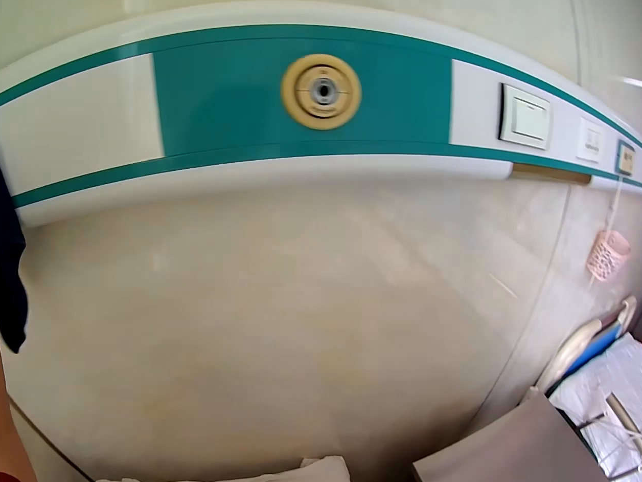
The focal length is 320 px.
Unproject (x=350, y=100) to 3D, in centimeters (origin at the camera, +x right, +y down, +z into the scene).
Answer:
(3.0, -12.9, 26.8)

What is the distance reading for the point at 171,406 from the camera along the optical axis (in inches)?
17.47

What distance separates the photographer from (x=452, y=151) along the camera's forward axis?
13.05 inches

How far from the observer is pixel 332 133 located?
0.280 metres

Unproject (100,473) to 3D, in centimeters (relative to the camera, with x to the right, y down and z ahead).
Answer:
(-51.4, 55.4, 45.7)

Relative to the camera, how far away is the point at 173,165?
0.820ft

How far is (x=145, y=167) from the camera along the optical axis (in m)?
0.243

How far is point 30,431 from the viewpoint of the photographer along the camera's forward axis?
1.059ft

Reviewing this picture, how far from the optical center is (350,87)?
0.262 meters

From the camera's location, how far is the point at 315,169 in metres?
0.327

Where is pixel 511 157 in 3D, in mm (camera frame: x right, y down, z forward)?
(257, -115, 355)

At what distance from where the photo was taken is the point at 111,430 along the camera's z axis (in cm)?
42.5
